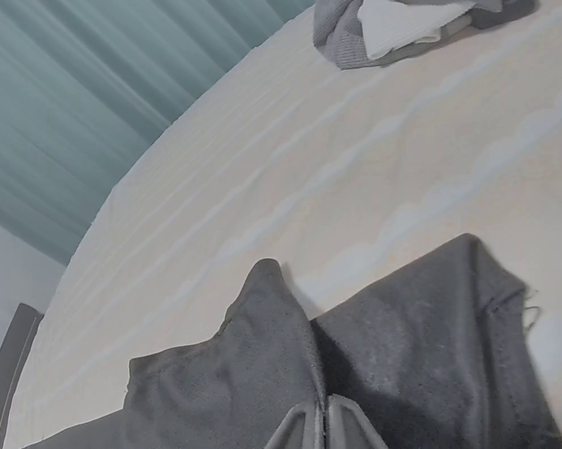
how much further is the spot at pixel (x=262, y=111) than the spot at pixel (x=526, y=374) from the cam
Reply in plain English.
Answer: Around 0.319 meters, I think.
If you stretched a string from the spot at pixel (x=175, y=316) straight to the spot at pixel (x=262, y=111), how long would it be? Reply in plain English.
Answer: About 0.279 meters, straight-line.
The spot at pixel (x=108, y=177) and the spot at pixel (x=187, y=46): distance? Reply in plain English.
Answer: Straight line: 0.939 meters.
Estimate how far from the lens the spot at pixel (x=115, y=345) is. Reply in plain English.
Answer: It's 0.268 meters away.
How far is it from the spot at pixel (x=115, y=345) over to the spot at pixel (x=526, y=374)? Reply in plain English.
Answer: Roughly 0.329 meters.
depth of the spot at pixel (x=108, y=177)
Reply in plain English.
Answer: About 1.728 meters.
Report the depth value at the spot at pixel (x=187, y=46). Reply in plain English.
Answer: It's 1.285 meters away.
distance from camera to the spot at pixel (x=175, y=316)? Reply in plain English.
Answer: About 0.213 meters.
